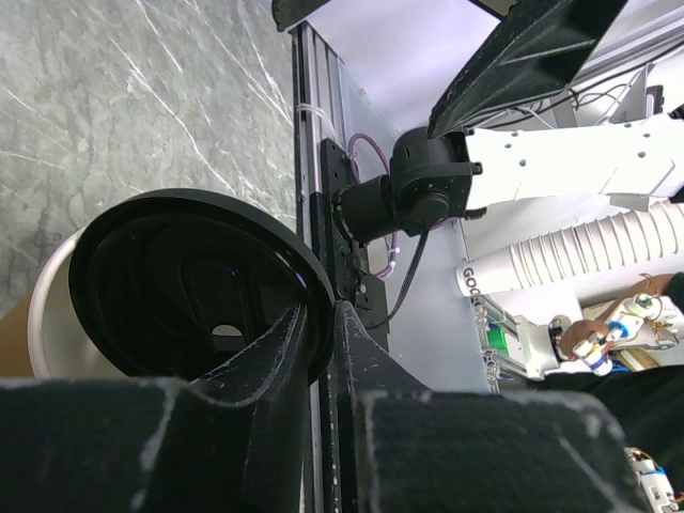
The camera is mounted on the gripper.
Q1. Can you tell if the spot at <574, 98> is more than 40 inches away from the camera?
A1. nope

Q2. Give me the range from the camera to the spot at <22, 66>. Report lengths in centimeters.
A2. roughly 22.7 centimeters

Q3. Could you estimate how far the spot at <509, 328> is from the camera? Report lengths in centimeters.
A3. roughly 99.0 centimeters

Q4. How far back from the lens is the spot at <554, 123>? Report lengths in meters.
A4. roughly 0.732 meters

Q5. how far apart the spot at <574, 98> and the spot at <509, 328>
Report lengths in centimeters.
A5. roughly 52.5 centimeters

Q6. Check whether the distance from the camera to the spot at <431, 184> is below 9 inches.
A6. nope

